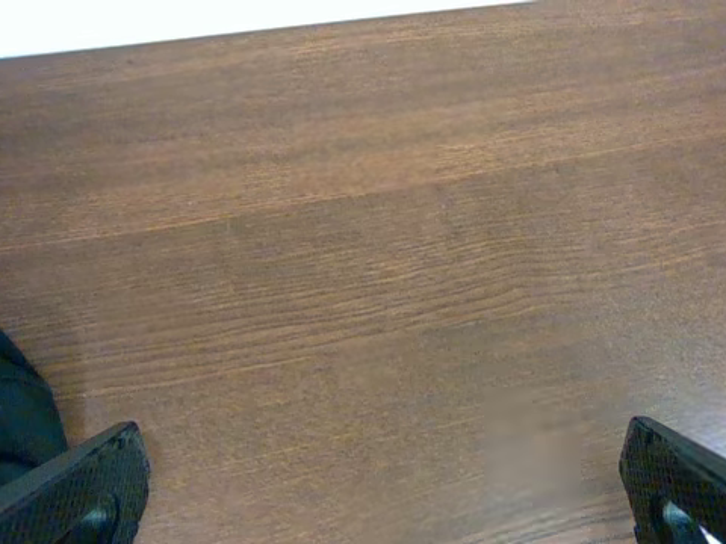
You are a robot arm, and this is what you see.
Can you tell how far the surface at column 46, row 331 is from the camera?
~31.8 centimeters.
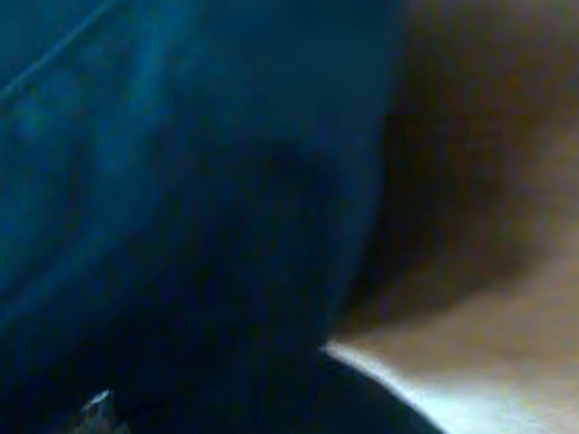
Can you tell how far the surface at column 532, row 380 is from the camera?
~23.5 centimeters.
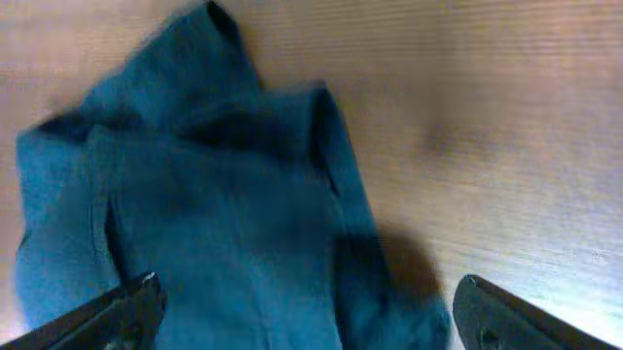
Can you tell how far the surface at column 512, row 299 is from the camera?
~7.4 centimeters.
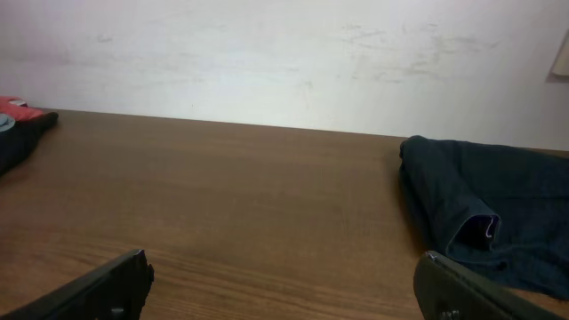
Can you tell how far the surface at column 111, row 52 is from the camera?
~63.7 centimeters.
